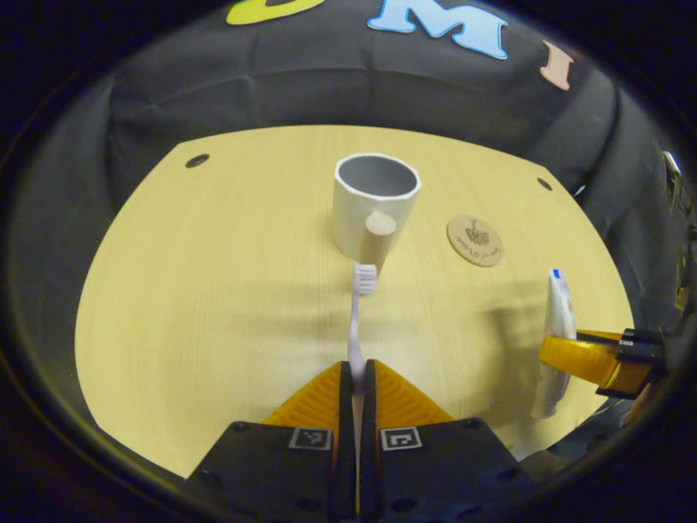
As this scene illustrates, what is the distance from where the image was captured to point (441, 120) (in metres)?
0.513

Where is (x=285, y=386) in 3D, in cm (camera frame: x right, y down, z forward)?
(-6.3, 14.0, 19.6)

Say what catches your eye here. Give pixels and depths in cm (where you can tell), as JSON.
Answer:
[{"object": "toothbrush", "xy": [356, 351]}, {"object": "coaster", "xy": [475, 240], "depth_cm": 32.0}, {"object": "counter", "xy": [213, 304], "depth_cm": 23.7}, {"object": "cup", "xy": [373, 206], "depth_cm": 20.0}]

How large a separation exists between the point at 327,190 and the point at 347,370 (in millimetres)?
306

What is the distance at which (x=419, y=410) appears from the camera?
79mm

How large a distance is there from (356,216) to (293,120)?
52.7 centimetres

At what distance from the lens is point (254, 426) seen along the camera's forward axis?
6.0 centimetres

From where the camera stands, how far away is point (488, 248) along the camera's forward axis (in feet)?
1.030

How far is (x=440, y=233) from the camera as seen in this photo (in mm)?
326

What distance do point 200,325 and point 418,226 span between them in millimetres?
327

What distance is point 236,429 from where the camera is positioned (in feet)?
0.184

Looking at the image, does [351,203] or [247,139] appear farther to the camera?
[247,139]

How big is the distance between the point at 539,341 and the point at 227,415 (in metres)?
0.416

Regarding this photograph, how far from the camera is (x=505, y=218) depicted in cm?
36.5

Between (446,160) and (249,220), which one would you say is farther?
(446,160)

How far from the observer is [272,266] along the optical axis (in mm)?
273

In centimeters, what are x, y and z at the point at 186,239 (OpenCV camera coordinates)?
(-24.0, -3.9, 28.5)

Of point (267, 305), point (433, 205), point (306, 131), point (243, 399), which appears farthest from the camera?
point (306, 131)
